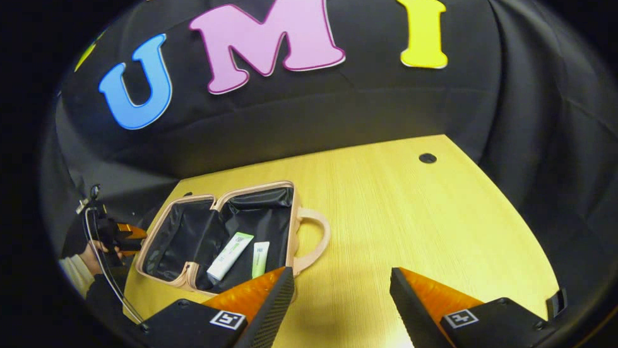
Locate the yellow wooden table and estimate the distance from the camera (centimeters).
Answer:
[411, 230], 36.5 centimeters

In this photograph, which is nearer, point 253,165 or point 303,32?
point 303,32

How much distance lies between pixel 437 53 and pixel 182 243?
0.904m

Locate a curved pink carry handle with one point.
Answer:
(313, 243)

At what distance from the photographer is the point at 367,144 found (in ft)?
2.244

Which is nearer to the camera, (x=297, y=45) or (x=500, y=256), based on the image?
(x=500, y=256)

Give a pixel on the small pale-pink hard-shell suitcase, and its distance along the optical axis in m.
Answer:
(218, 235), 0.441 m

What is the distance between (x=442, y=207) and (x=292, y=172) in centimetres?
45.2

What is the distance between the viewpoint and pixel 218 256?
0.386m

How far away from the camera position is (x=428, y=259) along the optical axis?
298mm

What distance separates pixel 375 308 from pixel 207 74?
686 mm

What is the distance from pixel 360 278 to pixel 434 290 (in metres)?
0.264

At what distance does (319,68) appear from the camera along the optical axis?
44.6 centimetres

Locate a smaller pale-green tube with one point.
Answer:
(260, 259)

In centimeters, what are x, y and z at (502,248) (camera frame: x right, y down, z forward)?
(38.5, 16.8, 24.1)

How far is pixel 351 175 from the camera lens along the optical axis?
0.565m

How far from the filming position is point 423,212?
39.2cm

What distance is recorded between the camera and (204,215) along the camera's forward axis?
0.471m

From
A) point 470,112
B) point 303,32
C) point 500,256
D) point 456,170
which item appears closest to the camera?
point 500,256

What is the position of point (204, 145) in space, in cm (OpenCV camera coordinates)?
(-34.6, -10.9, 60.4)

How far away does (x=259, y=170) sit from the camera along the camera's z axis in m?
0.697
